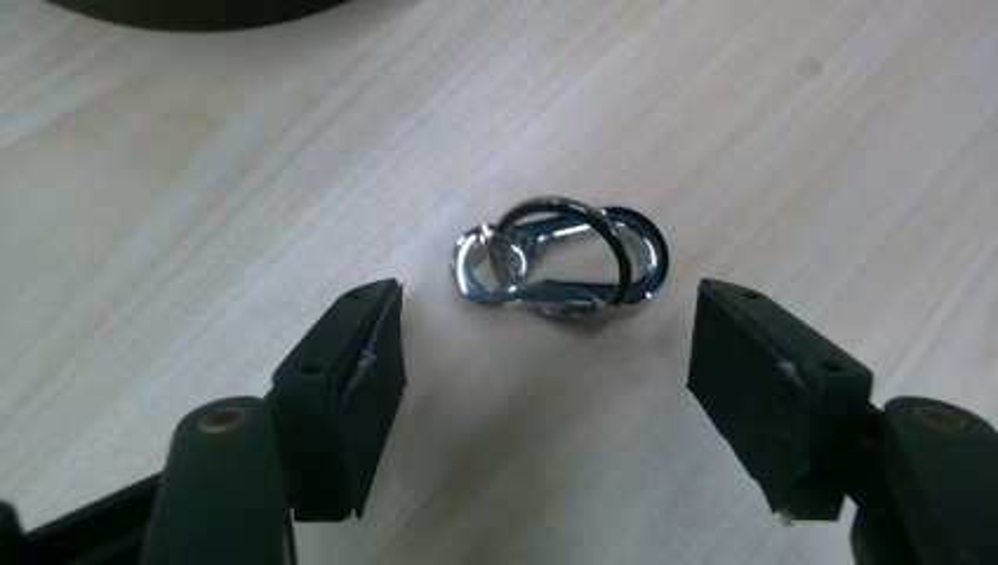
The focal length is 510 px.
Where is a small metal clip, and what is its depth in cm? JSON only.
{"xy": [514, 241], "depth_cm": 10.9}
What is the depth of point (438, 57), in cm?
12.2
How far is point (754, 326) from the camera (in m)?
0.08
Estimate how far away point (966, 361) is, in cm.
12.6
